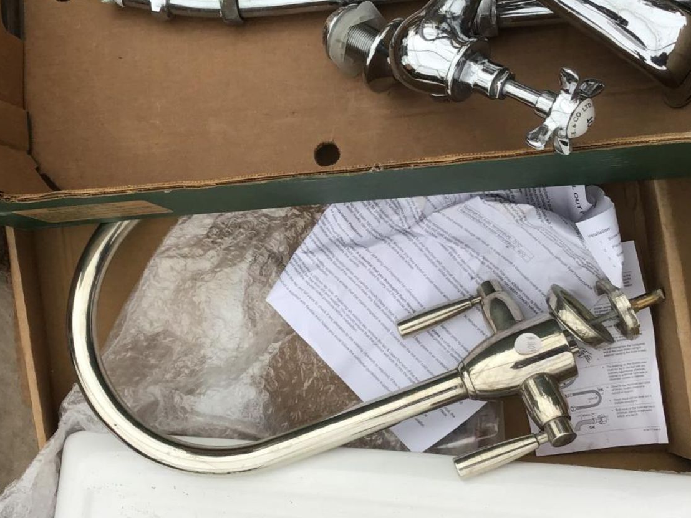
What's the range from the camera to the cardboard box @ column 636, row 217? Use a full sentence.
The distance between the camera and the cardboard box @ column 636, row 217 comes out to 741 mm.
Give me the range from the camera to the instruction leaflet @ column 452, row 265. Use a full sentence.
By my estimate, the instruction leaflet @ column 452, row 265 is 731 mm from the camera.
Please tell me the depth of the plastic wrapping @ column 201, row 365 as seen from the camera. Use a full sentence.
In camera coordinates, the plastic wrapping @ column 201, row 365 has a depth of 774 mm.
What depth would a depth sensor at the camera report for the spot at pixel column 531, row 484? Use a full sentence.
The distance between the lens and the spot at pixel column 531, row 484 is 626 mm.
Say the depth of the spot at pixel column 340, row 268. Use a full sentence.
In this image, the depth of the spot at pixel column 340, row 268 is roughly 750 mm.
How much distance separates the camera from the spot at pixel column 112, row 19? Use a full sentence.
In this image, the depth of the spot at pixel column 112, row 19 is roughly 772 mm.
